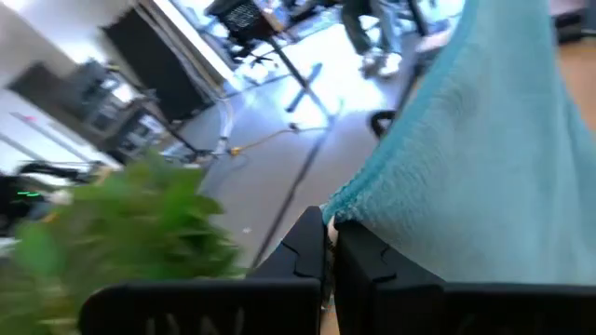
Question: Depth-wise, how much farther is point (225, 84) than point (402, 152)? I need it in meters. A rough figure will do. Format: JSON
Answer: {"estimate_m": 4.6}

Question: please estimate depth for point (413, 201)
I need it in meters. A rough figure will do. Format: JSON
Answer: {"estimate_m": 0.1}

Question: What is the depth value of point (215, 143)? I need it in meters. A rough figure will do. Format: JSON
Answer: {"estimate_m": 3.8}

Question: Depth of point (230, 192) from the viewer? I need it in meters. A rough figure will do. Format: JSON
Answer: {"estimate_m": 2.8}

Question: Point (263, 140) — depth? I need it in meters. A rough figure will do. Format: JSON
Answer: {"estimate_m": 3.1}

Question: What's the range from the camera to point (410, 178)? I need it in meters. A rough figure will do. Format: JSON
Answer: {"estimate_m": 0.1}

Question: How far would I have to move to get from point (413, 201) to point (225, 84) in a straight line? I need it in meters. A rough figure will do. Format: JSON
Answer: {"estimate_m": 4.9}

